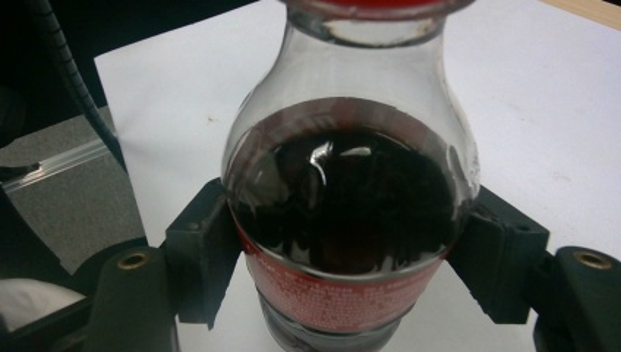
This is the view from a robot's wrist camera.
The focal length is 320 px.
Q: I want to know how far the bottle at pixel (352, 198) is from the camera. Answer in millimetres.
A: Roughly 66 millimetres.
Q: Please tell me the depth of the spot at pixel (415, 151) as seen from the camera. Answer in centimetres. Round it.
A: It's 7 centimetres away.
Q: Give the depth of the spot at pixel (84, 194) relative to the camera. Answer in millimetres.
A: Estimated at 1132 millimetres.
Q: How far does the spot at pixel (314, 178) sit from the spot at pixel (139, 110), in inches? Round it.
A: It's about 12 inches.
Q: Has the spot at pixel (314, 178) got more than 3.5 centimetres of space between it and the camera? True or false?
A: True
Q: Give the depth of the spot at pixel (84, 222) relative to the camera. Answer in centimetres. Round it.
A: Roughly 106 centimetres.
